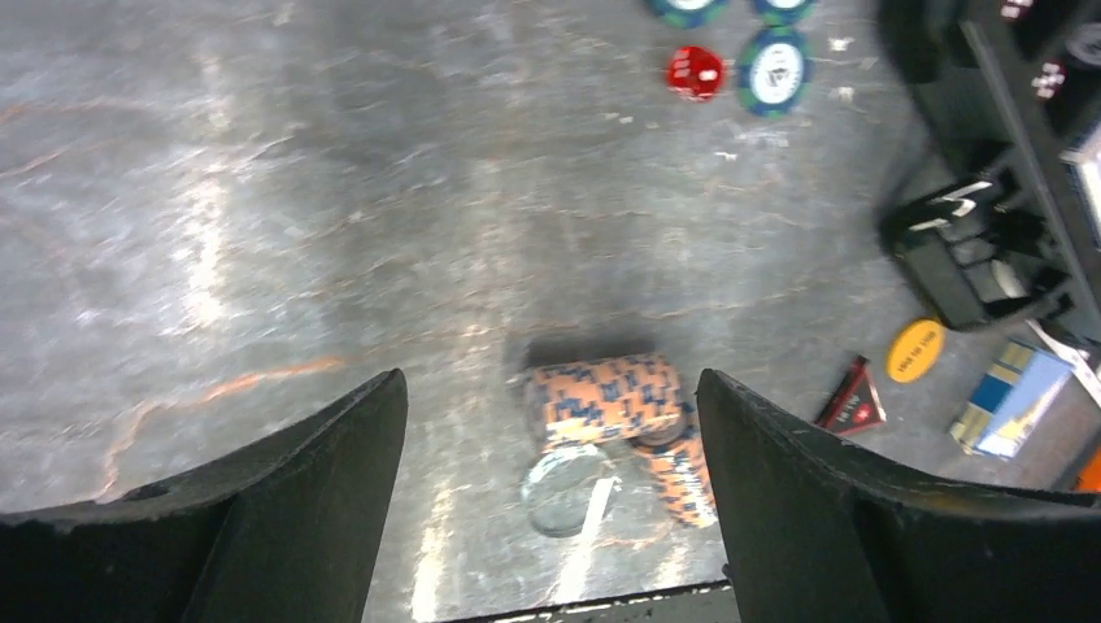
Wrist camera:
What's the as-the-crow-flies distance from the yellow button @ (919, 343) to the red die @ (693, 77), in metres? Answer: Approx. 0.269 m
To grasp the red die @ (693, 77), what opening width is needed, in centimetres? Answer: Approx. 2.3 cm
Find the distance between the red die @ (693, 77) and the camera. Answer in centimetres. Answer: Approx. 23.5 cm
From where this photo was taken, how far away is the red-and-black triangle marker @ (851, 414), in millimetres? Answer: Approx. 377 mm
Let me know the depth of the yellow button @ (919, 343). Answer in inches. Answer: Approx. 15.0 in
